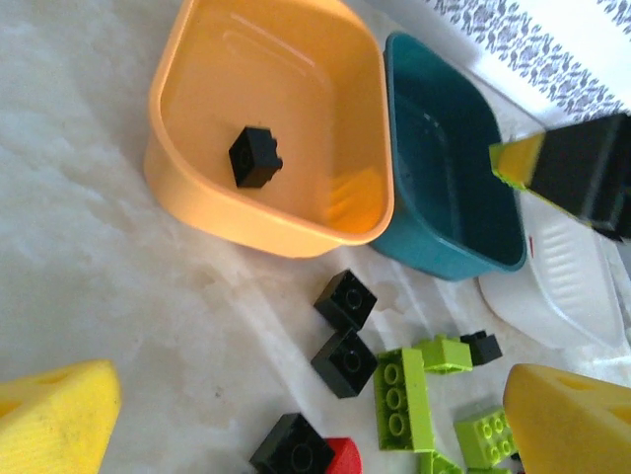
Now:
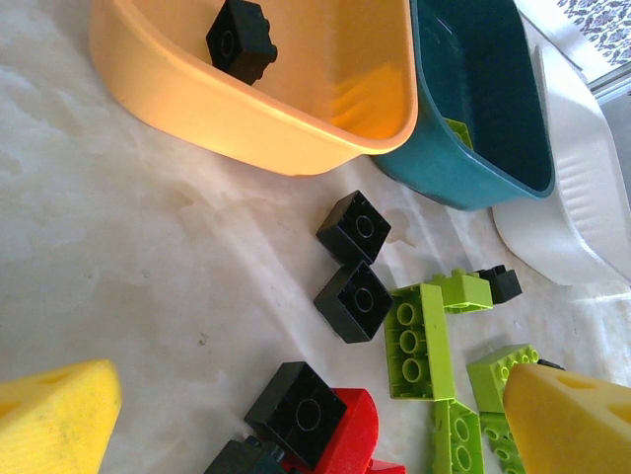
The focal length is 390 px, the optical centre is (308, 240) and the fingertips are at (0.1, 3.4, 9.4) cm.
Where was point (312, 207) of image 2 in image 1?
[311, 282]
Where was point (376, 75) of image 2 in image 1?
[362, 175]
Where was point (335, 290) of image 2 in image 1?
[328, 353]
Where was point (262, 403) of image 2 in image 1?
[264, 447]
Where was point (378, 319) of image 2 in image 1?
[365, 378]
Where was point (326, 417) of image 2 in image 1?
[317, 461]
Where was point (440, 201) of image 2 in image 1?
[427, 274]
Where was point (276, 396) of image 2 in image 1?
[275, 441]
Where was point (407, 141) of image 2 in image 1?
[384, 232]
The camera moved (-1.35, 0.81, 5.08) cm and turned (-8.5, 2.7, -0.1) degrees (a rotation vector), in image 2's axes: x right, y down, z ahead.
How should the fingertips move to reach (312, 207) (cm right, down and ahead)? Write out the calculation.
Match in image 1: (311, 282)
Lens distortion: small
Corrected for the turn = (311, 282) rotated by (8.5, -2.7, 0.1) degrees = (293, 224)
Shift in x = 293 - 312 = -19 px
Pixels from centre = 293 - 308 = -15 px
Depth = (focal length * move right - pixels from centre * move ahead) / shift = (390 * (-1.35) - (-15) * 5.08) / (-19) = (-526.5 - (-76.2)) / (-19) = -450.3 / (-19) = 23.7 cm
Right of the camera = (x - centre x) * depth / focal length = (312 - 308) * 23.7 / 390 = 0.2 cm
Down from the camera = (y - centre y) * depth / focal length = (207 - 240) * 23.7 / 390 = -2.0 cm
Offset = (right, down, depth) - fingertips = (0.2, -2.0, 23.7) - (0.1, 3.4, 9.4) = (0.1, -5.4, 14.3) cm
Between the fingers? no
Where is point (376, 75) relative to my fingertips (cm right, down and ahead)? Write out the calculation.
Match in image 1: (362, 175)
Lens distortion: small
Corrected for the turn = (362, 175) rotated by (8.5, -2.7, 0.1) degrees = (345, 114)
Shift in y = 114 - 75 = 39 px
Pixels from centre = 114 - 240 = -126 px
Depth = (focal length * move down - pixels from centre * move ahead) / shift = (390 * 0.81 - (-126) * 5.08) / 39 = (315.9 - (-640.08)) / 39 = 955.98 / 39 = 24.5 cm
Right of the camera = (x - centre x) * depth / focal length = (376 - 308) * 24.5 / 390 = 4.3 cm
Down from the camera = (y - centre y) * depth / focal length = (75 - 240) * 24.5 / 390 = -10.4 cm
Offset = (right, down, depth) - fingertips = (4.3, -10.4, 24.5) - (0.1, 3.4, 9.4) = (4.2, -13.8, 15.1) cm
Between the fingers? no
